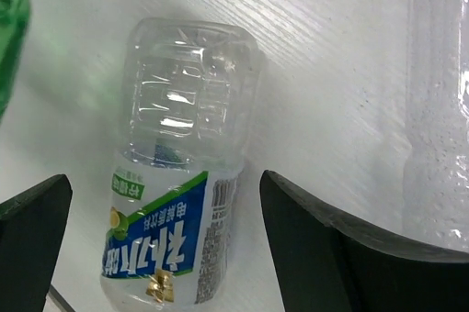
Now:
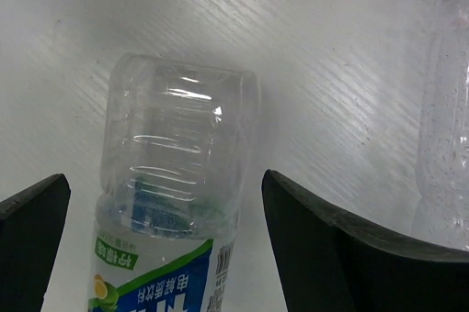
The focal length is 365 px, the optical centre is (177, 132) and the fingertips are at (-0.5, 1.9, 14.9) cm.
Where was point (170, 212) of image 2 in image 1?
[170, 148]
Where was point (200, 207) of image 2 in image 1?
[197, 145]
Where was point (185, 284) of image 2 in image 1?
[183, 212]
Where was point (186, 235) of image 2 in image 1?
[183, 167]
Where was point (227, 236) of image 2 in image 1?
[222, 172]
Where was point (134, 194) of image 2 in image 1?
[142, 133]
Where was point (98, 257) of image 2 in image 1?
[114, 191]
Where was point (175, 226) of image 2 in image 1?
[174, 159]
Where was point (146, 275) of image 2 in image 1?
[151, 204]
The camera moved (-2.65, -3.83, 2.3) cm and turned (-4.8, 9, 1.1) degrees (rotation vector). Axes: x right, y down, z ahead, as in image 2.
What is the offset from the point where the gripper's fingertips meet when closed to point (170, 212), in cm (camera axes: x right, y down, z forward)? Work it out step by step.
Match in image 1: (170, 148)
Lens distortion: small
With the camera's turn undone = (170, 148) rotated by (4.8, -9, -1.1) degrees = (112, 118)
Shift in y = 118 - 212 = -94 px
Pixels from centre = 118 - 132 = -14 px
Depth = (focal length · move down - pixels from centre · move ahead) / shift = (365 · (-3.83) - (-14) · 2.3) / (-94) = (-1397.95 - (-32.2)) / (-94) = -1365.75 / (-94) = 14.5 cm
Right of the camera = (x - centre x) · depth / focal length = (170 - 177) · 14.5 / 365 = -0.3 cm
Down from the camera = (y - centre y) · depth / focal length = (212 - 132) · 14.5 / 365 = 3.2 cm
From the fingertips = (right, down, depth) - fingertips = (-0.3, 3.2, 14.5) - (-0.5, 1.9, 14.9) = (0.2, 1.3, -0.4) cm
Between the fingers? yes
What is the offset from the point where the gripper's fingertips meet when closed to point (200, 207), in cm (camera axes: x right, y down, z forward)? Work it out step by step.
Match in image 1: (197, 145)
Lens distortion: small
With the camera's turn undone = (197, 145) rotated by (4.8, -9, -1.1) degrees = (139, 114)
Shift in y = 114 - 207 = -93 px
Pixels from centre = 114 - 132 = -18 px
Depth = (focal length · move down - pixels from centre · move ahead) / shift = (365 · (-3.83) - (-18) · 2.3) / (-93) = (-1397.95 - (-41.4)) / (-93) = -1356.55 / (-93) = 14.6 cm
Right of the camera = (x - centre x) · depth / focal length = (200 - 177) · 14.6 / 365 = 0.9 cm
Down from the camera = (y - centre y) · depth / focal length = (207 - 132) · 14.6 / 365 = 3.0 cm
From the fingertips = (right, down, depth) - fingertips = (0.9, 3.0, 14.6) - (-0.5, 1.9, 14.9) = (1.4, 1.1, -0.3) cm
Between the fingers? yes
